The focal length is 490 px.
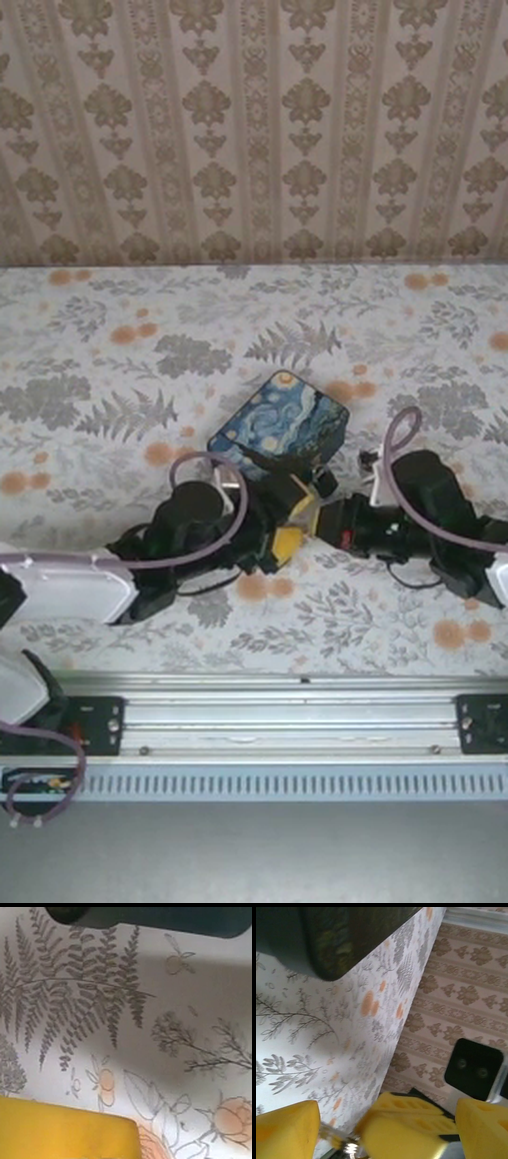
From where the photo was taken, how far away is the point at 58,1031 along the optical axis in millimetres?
266

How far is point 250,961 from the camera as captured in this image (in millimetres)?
176

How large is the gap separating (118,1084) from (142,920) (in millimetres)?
107

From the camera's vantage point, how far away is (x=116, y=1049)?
231 mm

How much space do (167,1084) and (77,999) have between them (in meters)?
0.07

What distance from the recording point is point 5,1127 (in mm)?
139

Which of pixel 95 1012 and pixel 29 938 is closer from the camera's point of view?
pixel 95 1012

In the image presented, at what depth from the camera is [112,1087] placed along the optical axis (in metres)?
0.23

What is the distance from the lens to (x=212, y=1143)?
0.19 m

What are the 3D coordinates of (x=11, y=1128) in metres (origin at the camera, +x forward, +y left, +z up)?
(0.138, 0.032, -0.027)

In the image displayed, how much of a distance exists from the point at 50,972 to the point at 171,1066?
100 mm

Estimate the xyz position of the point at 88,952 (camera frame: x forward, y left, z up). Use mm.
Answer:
(244, 19, 40)

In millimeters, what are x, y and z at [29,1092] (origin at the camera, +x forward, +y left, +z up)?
(291, 58, -35)

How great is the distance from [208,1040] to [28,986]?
13.6 centimetres

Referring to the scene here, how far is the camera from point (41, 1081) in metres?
0.28

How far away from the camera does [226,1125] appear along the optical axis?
18.6 cm

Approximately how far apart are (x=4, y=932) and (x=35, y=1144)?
210mm

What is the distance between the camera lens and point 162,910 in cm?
14.1

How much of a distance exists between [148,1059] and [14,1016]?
12.0cm
